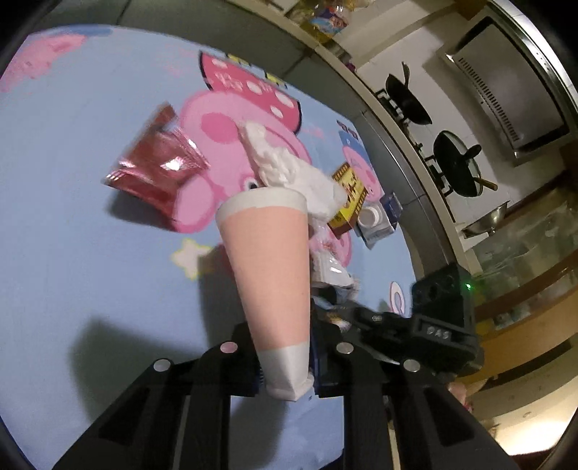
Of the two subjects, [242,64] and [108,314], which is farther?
[242,64]

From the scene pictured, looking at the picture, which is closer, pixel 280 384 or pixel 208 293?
pixel 280 384

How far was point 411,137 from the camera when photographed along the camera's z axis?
1.009m

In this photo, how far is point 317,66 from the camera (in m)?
0.690

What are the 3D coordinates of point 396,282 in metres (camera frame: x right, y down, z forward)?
(0.192, 0.059, 0.350)

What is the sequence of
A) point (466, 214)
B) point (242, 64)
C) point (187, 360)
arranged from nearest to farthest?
point (187, 360)
point (242, 64)
point (466, 214)

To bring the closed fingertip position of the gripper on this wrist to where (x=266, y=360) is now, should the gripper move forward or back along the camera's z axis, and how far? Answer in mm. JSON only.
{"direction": "back", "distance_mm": 57}

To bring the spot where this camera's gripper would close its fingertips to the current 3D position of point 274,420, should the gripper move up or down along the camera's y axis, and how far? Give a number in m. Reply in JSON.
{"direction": "down", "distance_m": 0.090}

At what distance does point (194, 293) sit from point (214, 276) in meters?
0.018

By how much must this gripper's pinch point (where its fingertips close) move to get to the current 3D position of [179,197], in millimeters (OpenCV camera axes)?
(-73, -70, 7)

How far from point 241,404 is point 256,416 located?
16 mm

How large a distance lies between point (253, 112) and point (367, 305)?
280mm

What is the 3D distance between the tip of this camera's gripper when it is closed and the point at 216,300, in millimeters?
44

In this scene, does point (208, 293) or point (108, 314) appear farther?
point (208, 293)

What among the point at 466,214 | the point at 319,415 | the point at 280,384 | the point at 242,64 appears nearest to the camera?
the point at 280,384

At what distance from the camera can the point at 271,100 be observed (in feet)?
0.930

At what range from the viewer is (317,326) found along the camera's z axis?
96 millimetres

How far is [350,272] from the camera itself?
0.255 metres

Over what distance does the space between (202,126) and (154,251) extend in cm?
12.9

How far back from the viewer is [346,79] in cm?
65.2

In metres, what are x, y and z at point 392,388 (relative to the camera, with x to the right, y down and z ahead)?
(0.038, 0.050, 0.062)

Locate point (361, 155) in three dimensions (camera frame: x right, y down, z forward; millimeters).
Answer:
(176, -219, 465)

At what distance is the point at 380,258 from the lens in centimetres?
33.1

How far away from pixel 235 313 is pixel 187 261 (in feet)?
0.149

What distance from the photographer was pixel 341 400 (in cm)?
17.8

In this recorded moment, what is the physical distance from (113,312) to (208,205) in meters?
0.099

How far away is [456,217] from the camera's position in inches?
39.48
